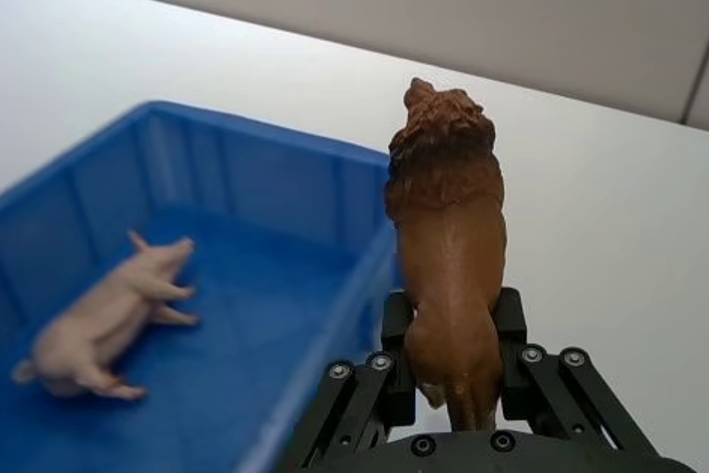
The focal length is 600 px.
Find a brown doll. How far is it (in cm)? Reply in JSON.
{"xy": [446, 187], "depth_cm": 15.8}
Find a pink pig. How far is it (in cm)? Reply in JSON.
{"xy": [74, 351], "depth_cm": 24.8}
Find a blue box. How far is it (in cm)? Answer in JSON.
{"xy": [279, 205], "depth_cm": 34.7}
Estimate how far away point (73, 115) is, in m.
0.455
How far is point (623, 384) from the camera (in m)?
0.295
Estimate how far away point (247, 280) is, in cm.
32.5
